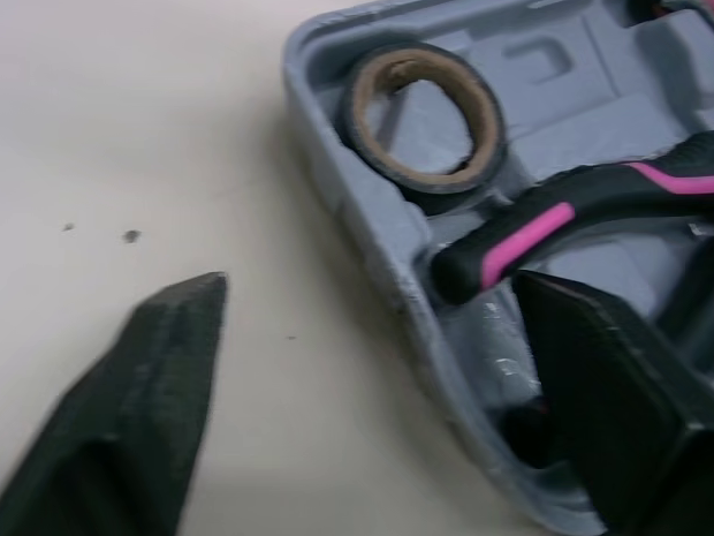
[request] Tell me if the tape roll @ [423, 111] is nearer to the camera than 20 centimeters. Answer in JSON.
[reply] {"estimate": true}
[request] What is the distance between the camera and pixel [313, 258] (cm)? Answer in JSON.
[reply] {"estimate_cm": 11.7}
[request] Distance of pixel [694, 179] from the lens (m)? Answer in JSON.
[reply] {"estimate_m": 0.117}
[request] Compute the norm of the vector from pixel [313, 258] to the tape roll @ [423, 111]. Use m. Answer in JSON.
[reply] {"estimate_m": 0.046}
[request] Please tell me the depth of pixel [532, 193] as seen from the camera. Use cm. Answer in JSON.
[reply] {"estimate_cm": 11.0}
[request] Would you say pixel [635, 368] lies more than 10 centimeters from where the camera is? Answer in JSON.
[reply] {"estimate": false}
